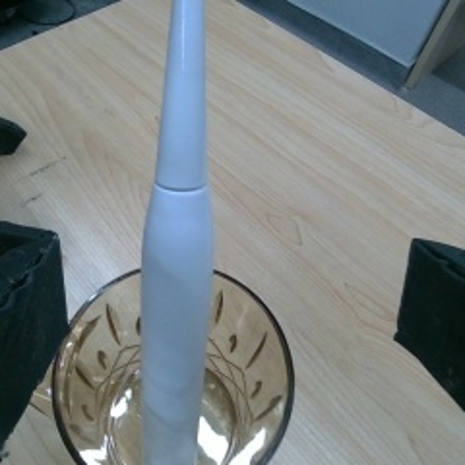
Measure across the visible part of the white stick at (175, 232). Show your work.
True size ≈ 2.1 cm
Edges: (144, 232), (212, 232)
Size in the image = 212 - 144 = 68 px
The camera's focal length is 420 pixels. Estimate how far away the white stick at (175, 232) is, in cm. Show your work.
Distance = focal length × true size / size in the image = 420 × 2.1 / 68 = 13.0 cm
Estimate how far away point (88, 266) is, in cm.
26.6
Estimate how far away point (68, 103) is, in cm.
34.7
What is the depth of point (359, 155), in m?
0.33
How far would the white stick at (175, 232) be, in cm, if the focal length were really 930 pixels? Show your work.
Distance = focal length × true size / size in the image = 930 × 2.1 / 68 = 28.7 cm
